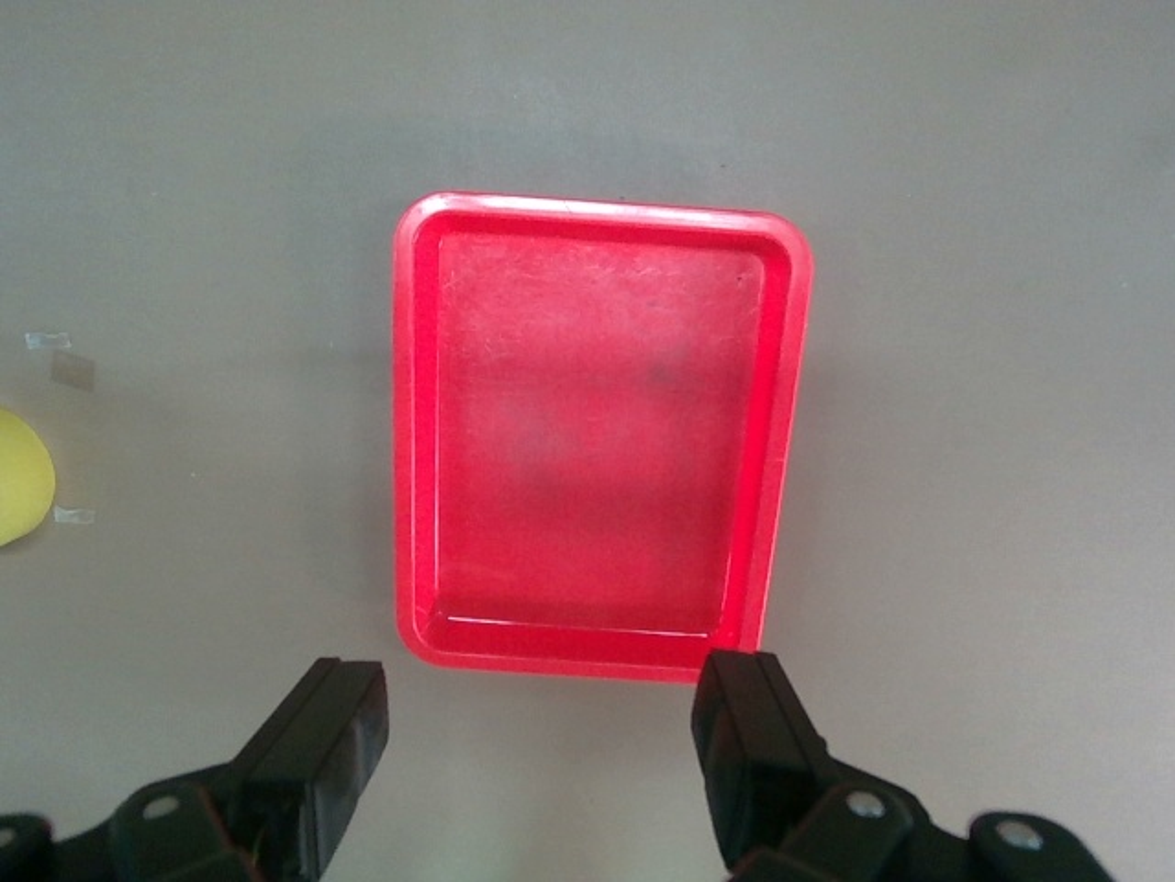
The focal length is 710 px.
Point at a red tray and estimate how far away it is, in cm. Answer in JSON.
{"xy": [597, 359], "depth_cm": 48.9}
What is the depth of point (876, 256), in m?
0.469
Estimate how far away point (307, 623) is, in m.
0.550
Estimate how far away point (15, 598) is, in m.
0.549
